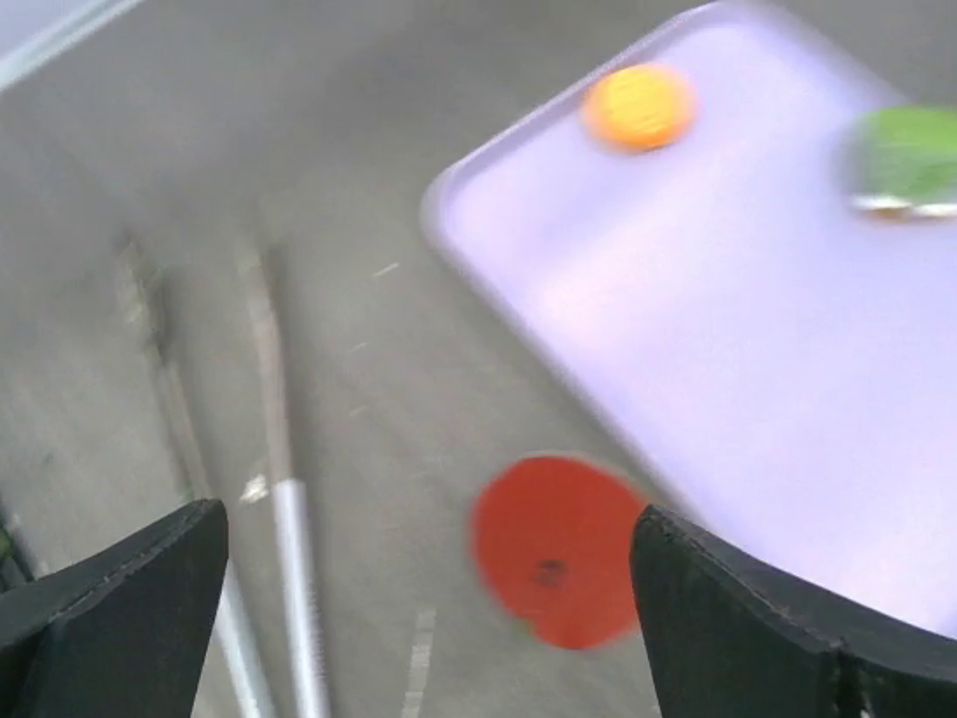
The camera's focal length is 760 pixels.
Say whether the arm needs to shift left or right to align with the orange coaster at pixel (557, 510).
Right!
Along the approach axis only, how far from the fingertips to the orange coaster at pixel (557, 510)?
Still 4.0 inches.
